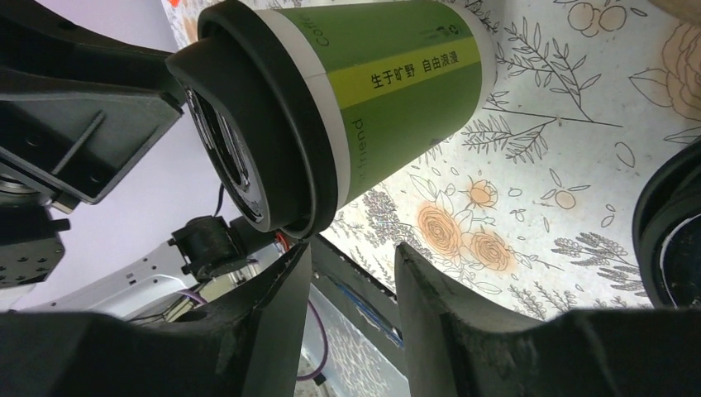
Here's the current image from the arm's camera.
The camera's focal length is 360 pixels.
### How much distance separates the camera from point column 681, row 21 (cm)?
11.0 cm.

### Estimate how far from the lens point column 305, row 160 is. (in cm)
10.7 cm.

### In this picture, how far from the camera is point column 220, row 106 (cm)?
10.3 cm.

